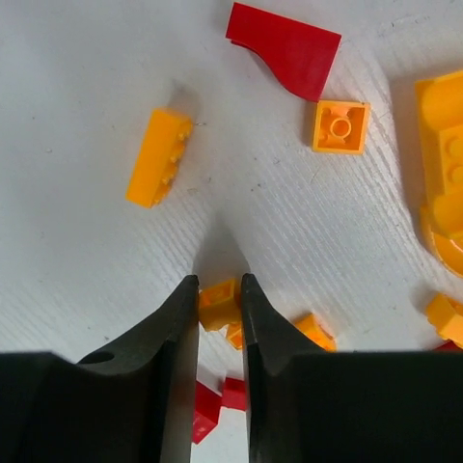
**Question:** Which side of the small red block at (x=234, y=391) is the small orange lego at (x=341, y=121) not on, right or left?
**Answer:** left

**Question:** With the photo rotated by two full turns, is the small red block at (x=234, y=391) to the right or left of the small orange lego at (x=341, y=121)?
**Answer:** left

